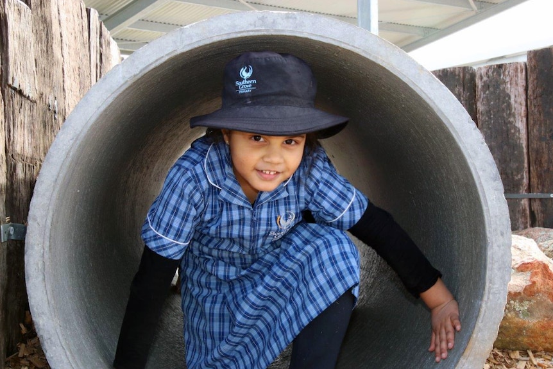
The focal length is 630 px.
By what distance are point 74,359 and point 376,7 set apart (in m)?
3.24

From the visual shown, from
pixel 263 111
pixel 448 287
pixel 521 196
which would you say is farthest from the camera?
pixel 521 196

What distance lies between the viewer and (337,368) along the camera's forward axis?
2885 mm

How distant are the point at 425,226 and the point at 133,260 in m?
1.67

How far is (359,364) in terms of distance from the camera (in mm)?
2803

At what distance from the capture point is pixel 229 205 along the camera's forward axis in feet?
8.02

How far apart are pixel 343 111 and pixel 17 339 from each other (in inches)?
76.3

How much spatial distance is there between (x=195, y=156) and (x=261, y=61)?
51 cm

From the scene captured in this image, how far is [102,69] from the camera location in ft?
14.4

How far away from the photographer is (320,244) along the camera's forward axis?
2.35 metres

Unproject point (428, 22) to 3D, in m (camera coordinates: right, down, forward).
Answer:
(2.40, -2.57, 9.95)

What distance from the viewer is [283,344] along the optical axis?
2287 millimetres

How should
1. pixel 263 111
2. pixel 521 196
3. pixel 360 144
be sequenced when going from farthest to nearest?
1. pixel 521 196
2. pixel 360 144
3. pixel 263 111

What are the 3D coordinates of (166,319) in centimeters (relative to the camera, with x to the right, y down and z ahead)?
(-58, 71, 331)

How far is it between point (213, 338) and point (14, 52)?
1366 mm

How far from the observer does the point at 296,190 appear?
2523 millimetres

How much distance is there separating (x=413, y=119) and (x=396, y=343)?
968mm

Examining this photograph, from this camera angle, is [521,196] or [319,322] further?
[521,196]

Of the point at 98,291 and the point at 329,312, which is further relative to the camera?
the point at 98,291

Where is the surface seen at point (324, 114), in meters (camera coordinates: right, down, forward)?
(0.17, -0.25, 2.25)

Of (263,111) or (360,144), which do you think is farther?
(360,144)

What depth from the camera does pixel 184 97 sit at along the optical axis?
3.20m

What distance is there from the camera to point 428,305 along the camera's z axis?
96.2 inches
